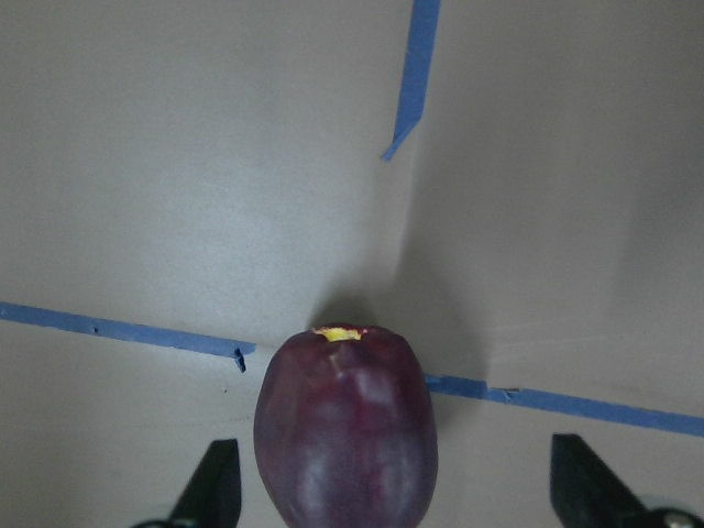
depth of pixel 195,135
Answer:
approximately 21.5 centimeters
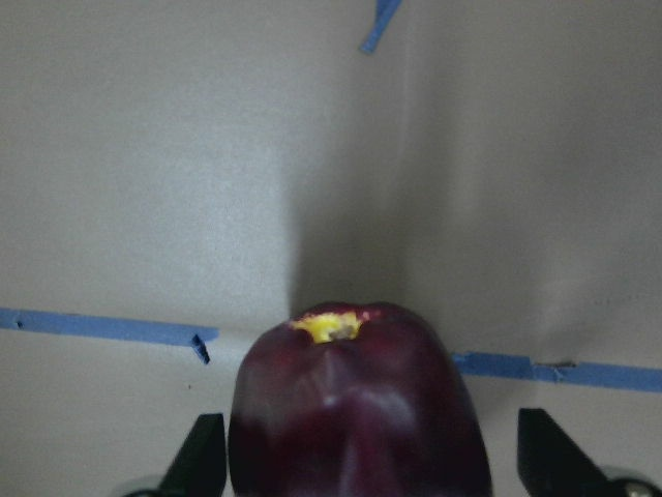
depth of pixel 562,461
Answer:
approximately 11.6 centimeters
